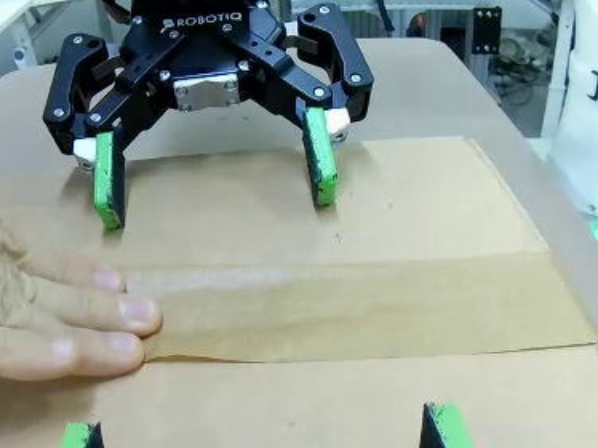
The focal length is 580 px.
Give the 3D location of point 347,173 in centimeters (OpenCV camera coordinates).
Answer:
(2.3, -2.4, 27.2)

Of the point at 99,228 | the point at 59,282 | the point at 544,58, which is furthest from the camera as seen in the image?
the point at 544,58

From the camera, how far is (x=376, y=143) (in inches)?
11.63

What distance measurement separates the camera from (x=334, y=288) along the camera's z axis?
209 mm

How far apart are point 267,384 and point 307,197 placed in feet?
0.36

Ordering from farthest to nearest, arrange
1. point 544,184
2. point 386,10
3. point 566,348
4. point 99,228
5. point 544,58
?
point 544,58, point 386,10, point 544,184, point 99,228, point 566,348

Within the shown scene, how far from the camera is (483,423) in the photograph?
0.493ft

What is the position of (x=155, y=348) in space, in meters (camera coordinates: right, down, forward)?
(-0.048, 0.042, 0.187)

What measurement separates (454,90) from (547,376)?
0.49 m

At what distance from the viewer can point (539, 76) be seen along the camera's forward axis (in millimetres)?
2631

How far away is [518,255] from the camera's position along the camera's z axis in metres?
0.22

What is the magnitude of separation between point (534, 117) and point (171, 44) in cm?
232.7

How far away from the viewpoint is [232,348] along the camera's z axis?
0.19m

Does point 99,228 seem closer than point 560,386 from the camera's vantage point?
No

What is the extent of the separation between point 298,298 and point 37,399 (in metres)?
0.10

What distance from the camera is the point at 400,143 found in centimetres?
29.6

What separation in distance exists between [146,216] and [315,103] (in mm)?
90

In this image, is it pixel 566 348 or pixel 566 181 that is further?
pixel 566 181

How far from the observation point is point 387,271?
0.709 ft

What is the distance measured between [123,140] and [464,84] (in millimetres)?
463

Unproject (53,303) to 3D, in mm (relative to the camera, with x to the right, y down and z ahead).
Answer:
(-80, 26, 177)

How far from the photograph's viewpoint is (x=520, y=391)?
0.521 feet

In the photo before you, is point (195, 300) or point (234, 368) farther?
point (195, 300)
